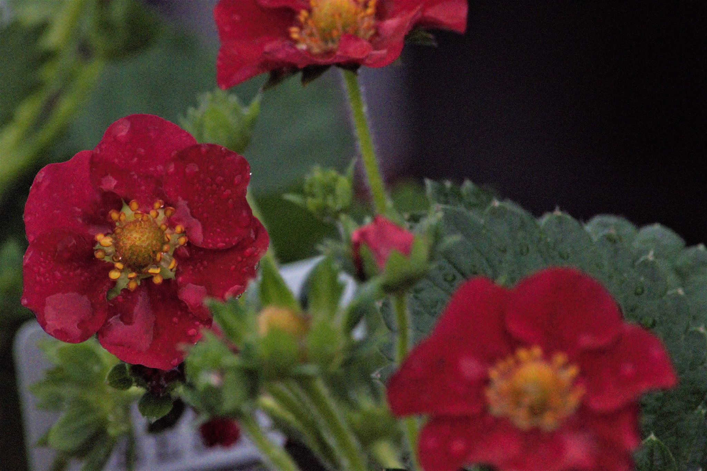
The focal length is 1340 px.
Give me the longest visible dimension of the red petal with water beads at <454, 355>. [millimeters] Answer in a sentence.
The physical length of the red petal with water beads at <454, 355> comes to roughly 17 mm.
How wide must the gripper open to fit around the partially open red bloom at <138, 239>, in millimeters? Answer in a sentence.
The partially open red bloom at <138, 239> is approximately 30 mm in width.
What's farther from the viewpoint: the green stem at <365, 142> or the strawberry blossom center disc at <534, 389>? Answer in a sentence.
Comparing how far the green stem at <365, 142> and the strawberry blossom center disc at <534, 389> are from the camera, the farther is the green stem.
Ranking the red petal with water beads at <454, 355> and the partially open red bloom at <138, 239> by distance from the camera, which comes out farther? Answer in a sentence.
As for the red petal with water beads at <454, 355> and the partially open red bloom at <138, 239>, the farther away is the partially open red bloom.
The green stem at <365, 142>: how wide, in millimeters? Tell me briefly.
The green stem at <365, 142> is roughly 2 mm across.
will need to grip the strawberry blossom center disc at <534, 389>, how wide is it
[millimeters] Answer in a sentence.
The strawberry blossom center disc at <534, 389> has a width of 11 mm.
